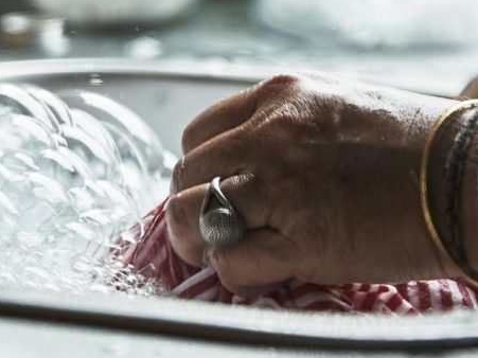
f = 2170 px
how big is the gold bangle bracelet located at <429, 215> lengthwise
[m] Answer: 0.06
